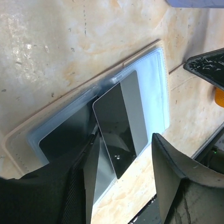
Estimate the camera's range to the card holder @ (153, 89).
[A] 20 cm
[B] 11 cm
-> A
Do I correct left or right to get aligned with the card holder @ (153, 89)?
[A] left
[B] right
-> B
